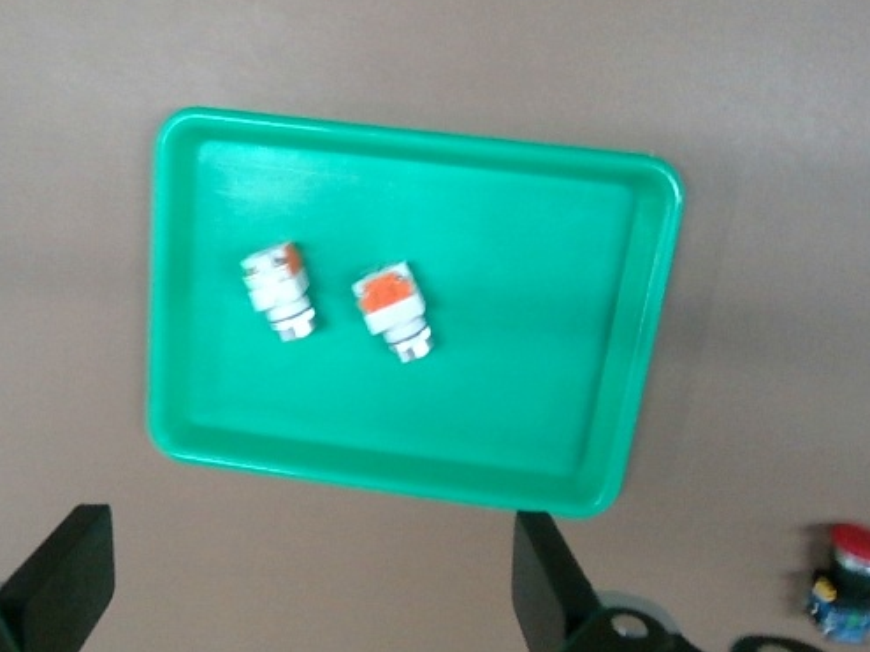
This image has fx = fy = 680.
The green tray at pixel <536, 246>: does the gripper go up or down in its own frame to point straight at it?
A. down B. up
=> B.
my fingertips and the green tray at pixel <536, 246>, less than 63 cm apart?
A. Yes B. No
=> A.
